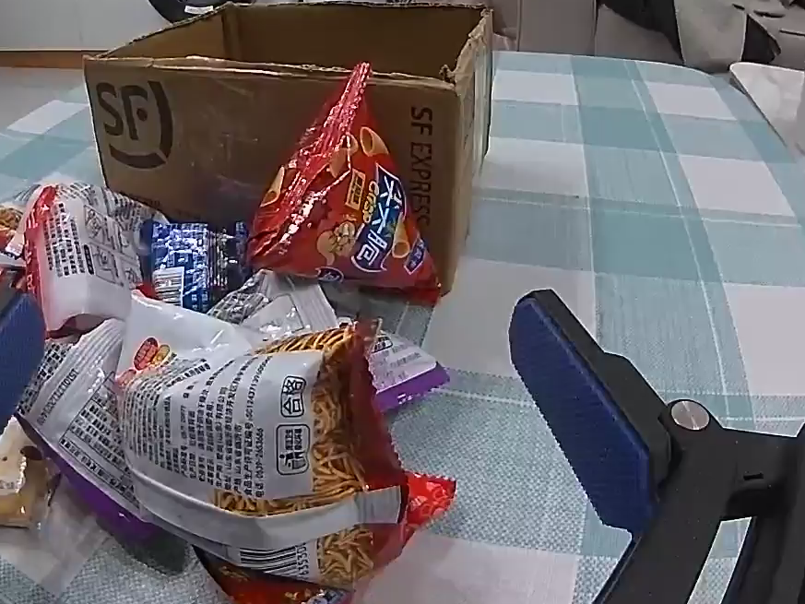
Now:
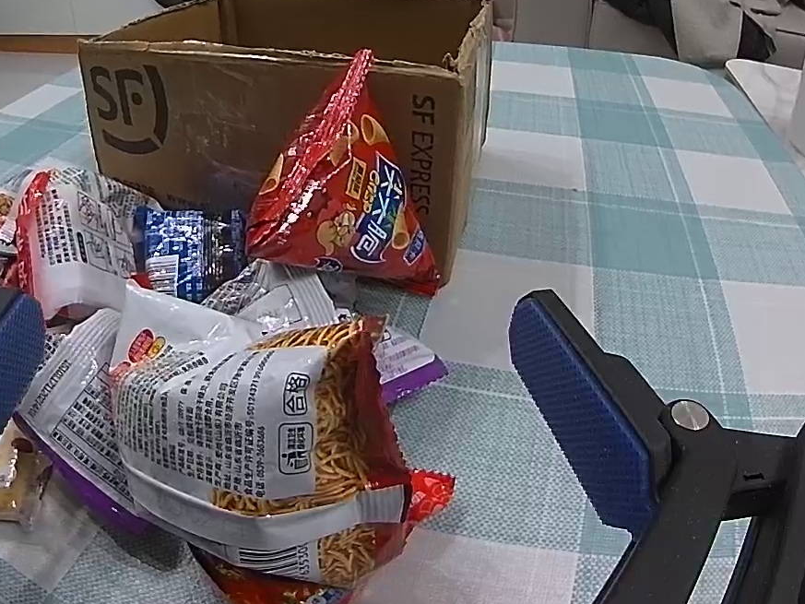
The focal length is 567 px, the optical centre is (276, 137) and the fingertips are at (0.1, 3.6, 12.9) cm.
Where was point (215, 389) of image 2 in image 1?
[216, 393]
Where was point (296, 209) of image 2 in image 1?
[296, 220]
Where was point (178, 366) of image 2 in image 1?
[181, 372]
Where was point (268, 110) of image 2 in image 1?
[270, 123]
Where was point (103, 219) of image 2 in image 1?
[110, 233]
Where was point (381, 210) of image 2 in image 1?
[381, 220]
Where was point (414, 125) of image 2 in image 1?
[413, 136]
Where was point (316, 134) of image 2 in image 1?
[316, 146]
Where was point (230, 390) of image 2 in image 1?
[229, 394]
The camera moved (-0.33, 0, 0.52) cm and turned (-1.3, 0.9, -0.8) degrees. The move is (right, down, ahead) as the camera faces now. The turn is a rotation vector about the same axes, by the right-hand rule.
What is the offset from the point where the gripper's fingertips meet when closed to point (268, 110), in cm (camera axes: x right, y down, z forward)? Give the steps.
In image 1: (270, 123)
Lens distortion: small
Corrected for the turn = (270, 123) rotated by (1.3, -0.9, 0.8) degrees = (261, 110)
Disparity in x = 261 − 268 = -7 px, too small to triangulate
Depth by eye ≈ 27.8 cm
Right of the camera = (x − centre x) × depth ÷ focal length = (268 − 276) × 27.8 ÷ 567 = -0.4 cm
Down from the camera = (y − centre y) × depth ÷ focal length = (110 − 137) × 27.8 ÷ 567 = -1.3 cm
Offset = (right, down, depth) − fingertips = (-0.4, -1.3, 27.8) − (0.1, 3.6, 12.9) = (-0.5, -4.9, 14.9) cm
Between the fingers? no
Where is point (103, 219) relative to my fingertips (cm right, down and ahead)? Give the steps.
In image 1: (110, 233)
Lens distortion: small
Corrected for the turn = (110, 233) rotated by (1.3, -0.9, 0.8) degrees = (100, 218)
Disparity in x = 100 − 103 = -3 px, too small to triangulate
Depth by eye ≈ 24.9 cm
Right of the camera ≈ -7.9 cm
Down from the camera ≈ 3.8 cm
Offset = (right, down, depth) − fingertips = (-7.9, 3.8, 24.9) − (0.1, 3.6, 12.9) = (-8.0, 0.2, 12.0) cm
Between the fingers? no
